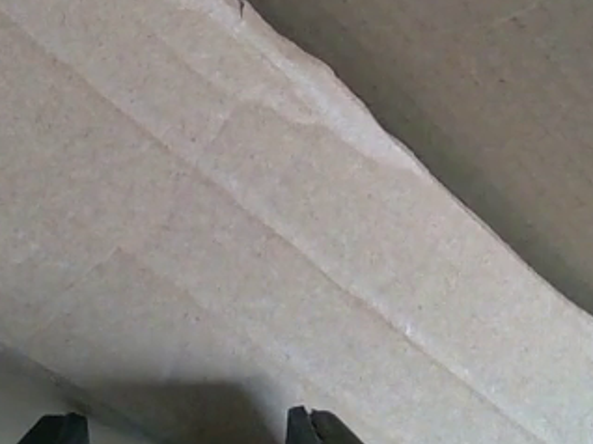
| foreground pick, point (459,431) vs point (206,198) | Point (206,198) |
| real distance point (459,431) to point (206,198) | 5.3 cm |
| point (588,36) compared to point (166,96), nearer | Point (166,96) |
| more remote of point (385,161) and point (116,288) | Point (385,161) |
